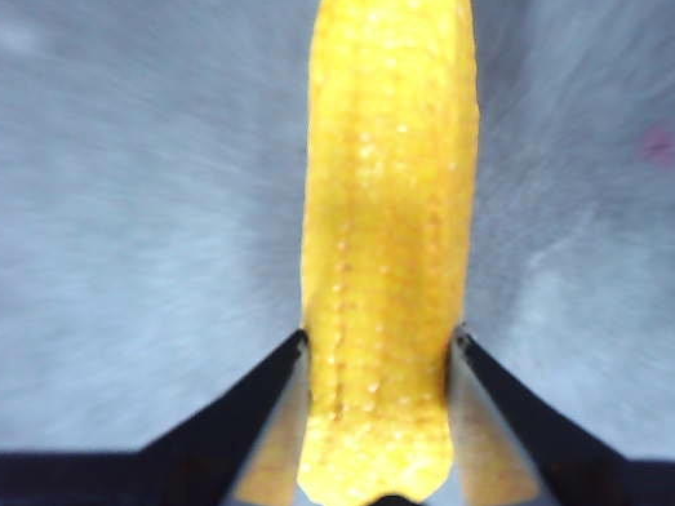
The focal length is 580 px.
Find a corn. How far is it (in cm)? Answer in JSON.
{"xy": [394, 111], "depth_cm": 11.3}
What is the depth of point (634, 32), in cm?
15.2
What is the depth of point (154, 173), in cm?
16.9
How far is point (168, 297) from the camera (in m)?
0.178
